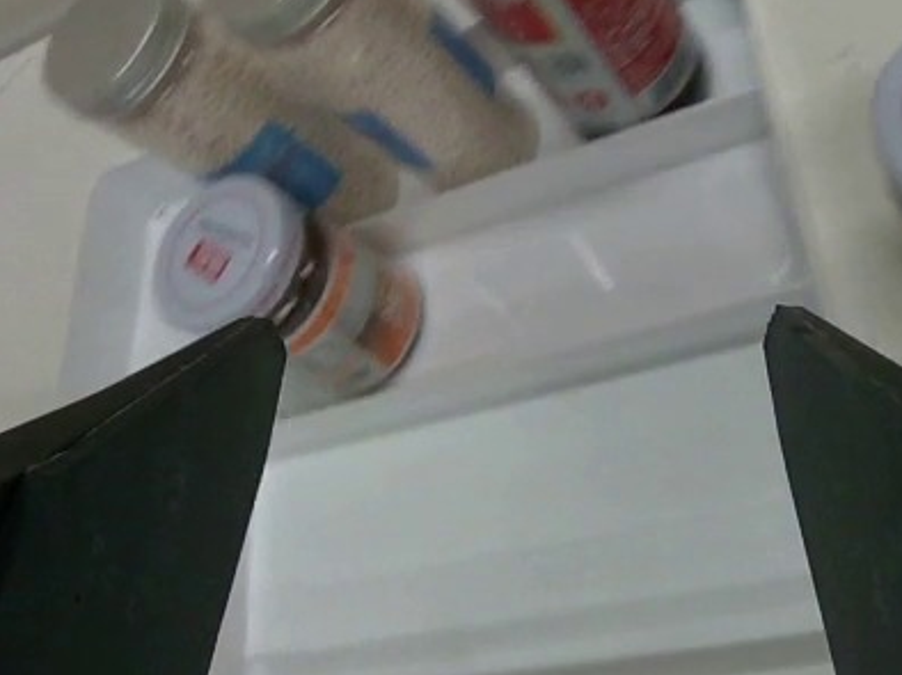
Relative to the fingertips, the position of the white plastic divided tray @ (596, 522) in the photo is lower.
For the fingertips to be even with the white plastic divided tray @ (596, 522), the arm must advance 4.3 cm.
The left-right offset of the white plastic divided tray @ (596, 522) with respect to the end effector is 2.2 cm right.
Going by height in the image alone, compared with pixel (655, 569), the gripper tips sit higher.
